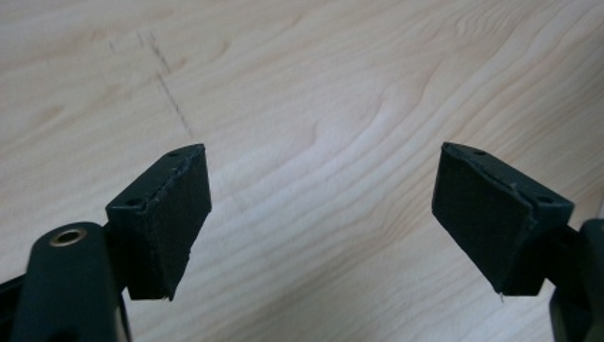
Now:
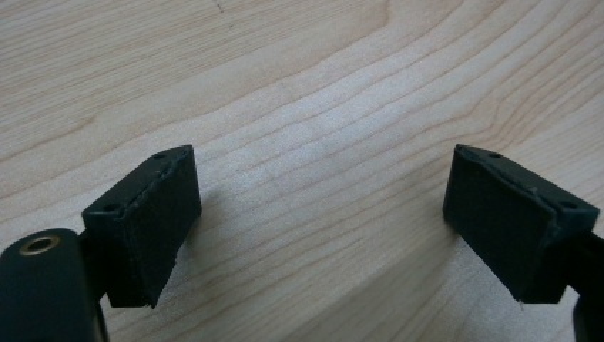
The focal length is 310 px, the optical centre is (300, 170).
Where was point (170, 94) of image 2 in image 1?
hidden
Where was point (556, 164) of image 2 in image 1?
[425, 254]
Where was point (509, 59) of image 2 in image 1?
[401, 169]
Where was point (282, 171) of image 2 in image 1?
[231, 267]
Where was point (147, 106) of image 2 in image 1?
hidden
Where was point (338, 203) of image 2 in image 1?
[269, 290]
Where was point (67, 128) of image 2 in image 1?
hidden
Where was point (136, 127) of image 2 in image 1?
hidden
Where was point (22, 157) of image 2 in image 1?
hidden
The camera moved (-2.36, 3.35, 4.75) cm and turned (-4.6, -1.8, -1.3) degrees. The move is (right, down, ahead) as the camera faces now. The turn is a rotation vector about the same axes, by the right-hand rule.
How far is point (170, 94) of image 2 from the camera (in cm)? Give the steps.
Same point in image 1: hidden, so can't triangulate
Depth by eye ≈ 11.6 cm
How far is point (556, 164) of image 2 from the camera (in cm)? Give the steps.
Same point in image 1: (425, 254)
Lens distortion: small
With the camera's turn undone = (425, 254) rotated by (4.6, 1.8, 1.3) degrees = (432, 232)
Disparity in x = 432 - 556 = -124 px
Pixels from centre = 432 - 300 = 132 px
Depth = (focal length * move right - pixels from centre * move ahead) / disparity = (310 * (-2.36) - 132 * 4.75) / (-124) = (-731.6 - 627) / (-124) = -1358.6 / (-124) = 11.0 cm
